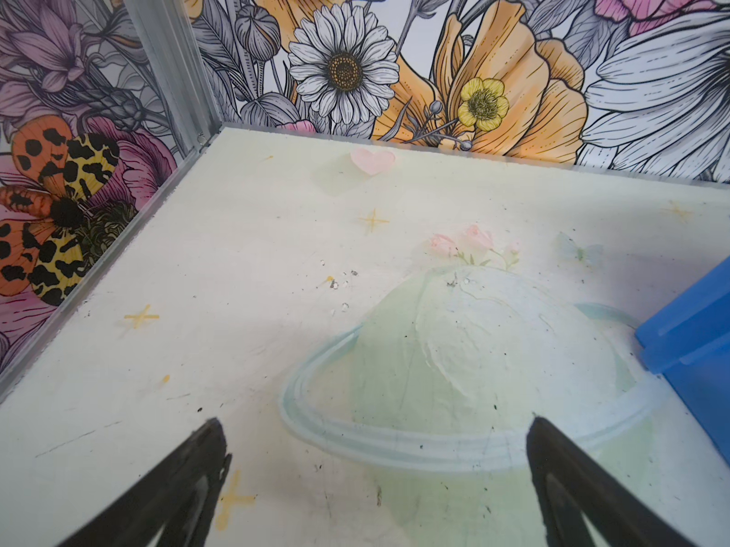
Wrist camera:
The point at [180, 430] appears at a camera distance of nineteen centimetres.
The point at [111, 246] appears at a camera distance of thirty-three centimetres.
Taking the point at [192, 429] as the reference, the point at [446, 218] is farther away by eleven centimetres.
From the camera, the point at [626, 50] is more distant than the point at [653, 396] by nine centimetres.
